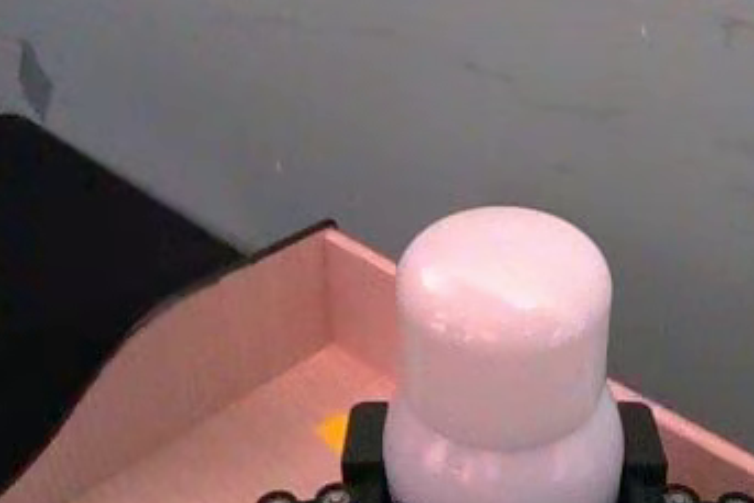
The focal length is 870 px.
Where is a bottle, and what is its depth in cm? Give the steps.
Position in the image: (502, 436)
Edges: (388, 416), (614, 408)
Apparent size = √((614 - 388)² + (416 - 408)²) = 226 px
Real size ≈ 3.7 cm
Depth = focal length · real size / apparent size = 870 · 3.7 / 226 = 14.2 cm
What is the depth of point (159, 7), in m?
0.547
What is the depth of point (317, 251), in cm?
33.6
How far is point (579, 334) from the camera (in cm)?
12.7
